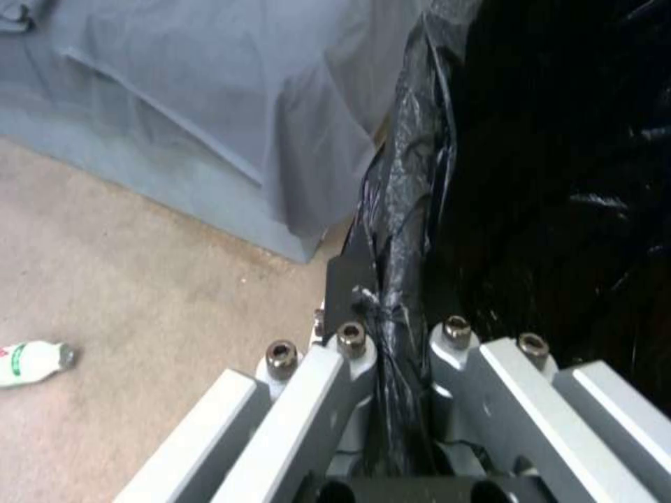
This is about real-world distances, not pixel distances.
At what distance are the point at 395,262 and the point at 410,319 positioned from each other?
0.049 feet

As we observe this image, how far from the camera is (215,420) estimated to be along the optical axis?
0.073 meters

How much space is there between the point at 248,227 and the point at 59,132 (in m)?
0.519

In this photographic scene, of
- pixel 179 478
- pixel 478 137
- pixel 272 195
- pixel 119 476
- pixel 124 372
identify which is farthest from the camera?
pixel 124 372

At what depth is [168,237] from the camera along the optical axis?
670 mm

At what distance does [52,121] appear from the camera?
0.724 metres

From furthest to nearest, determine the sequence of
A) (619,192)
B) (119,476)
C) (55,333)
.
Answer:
1. (55,333)
2. (119,476)
3. (619,192)

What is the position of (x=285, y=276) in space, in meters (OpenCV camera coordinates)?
(-0.084, 0.027, 0.573)

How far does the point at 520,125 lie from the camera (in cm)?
18.8

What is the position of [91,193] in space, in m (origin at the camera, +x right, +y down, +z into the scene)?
(-0.566, -0.109, 0.787)

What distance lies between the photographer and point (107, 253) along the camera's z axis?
0.677 m

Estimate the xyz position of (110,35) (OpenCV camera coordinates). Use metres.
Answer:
(-0.286, -0.210, 0.430)

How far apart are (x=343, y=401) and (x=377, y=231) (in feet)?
0.172

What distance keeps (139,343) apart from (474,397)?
593 millimetres

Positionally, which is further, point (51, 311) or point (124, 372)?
point (51, 311)

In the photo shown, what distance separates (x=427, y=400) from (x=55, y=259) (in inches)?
33.32

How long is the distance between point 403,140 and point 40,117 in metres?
0.928

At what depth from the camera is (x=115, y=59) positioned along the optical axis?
432mm

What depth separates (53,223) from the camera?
0.754 meters

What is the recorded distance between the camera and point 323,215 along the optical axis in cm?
45.4

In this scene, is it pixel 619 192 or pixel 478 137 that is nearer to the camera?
pixel 478 137

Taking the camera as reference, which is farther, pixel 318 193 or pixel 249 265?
pixel 249 265

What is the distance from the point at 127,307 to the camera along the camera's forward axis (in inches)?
23.60
